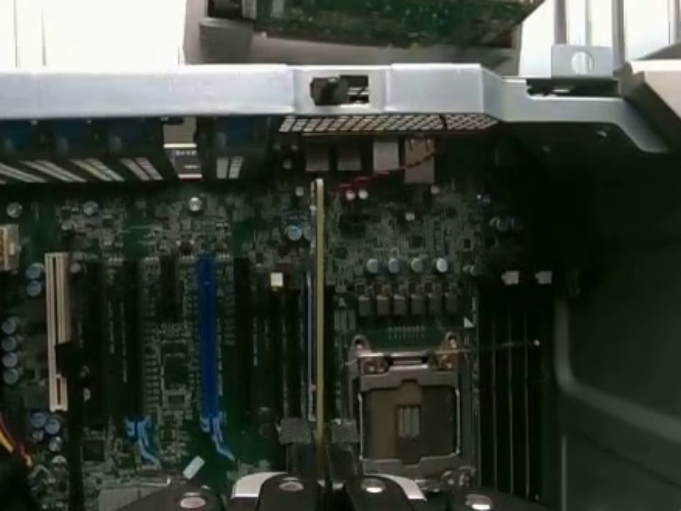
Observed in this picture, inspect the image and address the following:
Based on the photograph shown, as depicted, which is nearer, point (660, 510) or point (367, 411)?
point (660, 510)

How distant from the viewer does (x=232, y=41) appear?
33.5 centimetres

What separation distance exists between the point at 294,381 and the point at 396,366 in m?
0.06

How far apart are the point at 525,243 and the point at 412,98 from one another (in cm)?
19.6

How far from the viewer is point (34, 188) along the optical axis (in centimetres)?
32.3

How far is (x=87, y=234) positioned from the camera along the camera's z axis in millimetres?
329

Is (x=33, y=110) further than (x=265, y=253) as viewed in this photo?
No

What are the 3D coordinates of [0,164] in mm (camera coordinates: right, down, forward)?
(-142, -38, 241)

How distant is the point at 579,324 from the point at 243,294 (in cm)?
19.5

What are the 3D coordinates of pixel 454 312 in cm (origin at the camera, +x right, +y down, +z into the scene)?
(6.6, 3.3, 36.8)

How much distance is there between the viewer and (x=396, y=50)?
1.215ft

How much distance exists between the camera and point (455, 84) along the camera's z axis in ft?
0.70

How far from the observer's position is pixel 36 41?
1.113ft

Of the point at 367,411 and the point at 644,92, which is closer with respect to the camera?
the point at 644,92

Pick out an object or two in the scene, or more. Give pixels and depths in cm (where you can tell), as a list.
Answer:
- thin green ram stick [321, 308]
- green motherboard [172, 339]: 33.9 cm

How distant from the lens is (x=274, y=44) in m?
0.35

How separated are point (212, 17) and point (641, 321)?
0.887ft

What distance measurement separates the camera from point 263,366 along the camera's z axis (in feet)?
1.14
